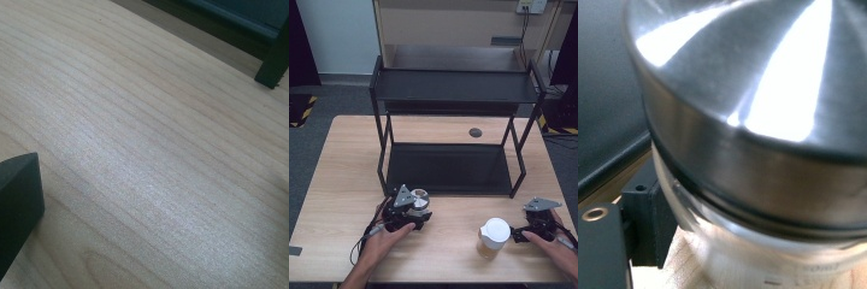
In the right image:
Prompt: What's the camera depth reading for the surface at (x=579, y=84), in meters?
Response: 0.169 m

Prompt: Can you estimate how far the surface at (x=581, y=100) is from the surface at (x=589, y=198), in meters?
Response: 0.072 m

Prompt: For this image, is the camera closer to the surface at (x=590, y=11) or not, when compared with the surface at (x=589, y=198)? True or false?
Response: False

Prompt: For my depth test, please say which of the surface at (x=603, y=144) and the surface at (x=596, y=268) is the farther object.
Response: The surface at (x=603, y=144)

